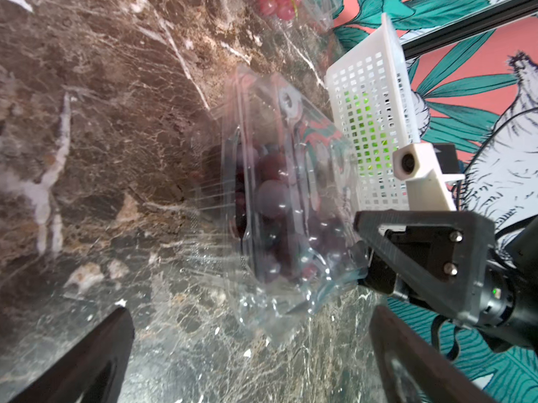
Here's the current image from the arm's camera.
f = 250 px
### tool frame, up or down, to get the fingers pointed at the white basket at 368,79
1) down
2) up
2

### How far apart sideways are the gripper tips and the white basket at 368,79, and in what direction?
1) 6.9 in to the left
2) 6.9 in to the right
2

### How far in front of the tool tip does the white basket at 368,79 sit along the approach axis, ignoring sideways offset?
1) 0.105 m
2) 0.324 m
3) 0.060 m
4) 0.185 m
2

